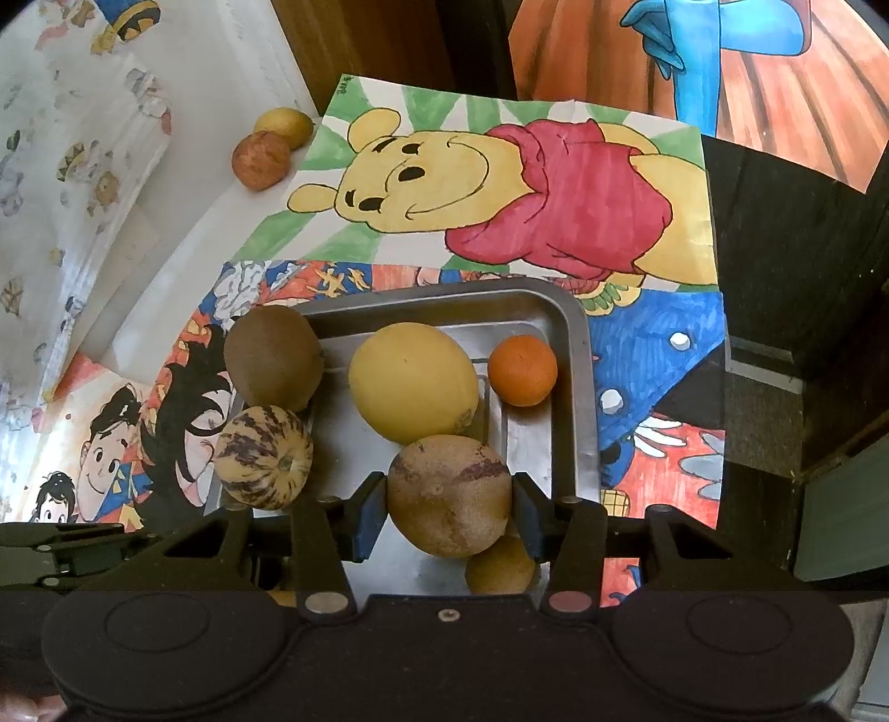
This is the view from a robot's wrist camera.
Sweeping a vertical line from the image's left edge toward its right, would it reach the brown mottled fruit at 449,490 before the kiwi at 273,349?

no

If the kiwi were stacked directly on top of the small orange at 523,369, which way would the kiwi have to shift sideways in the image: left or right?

right

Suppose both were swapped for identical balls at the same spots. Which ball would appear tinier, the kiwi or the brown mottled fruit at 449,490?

the kiwi

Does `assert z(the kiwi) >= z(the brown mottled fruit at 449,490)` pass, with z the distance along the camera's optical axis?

yes

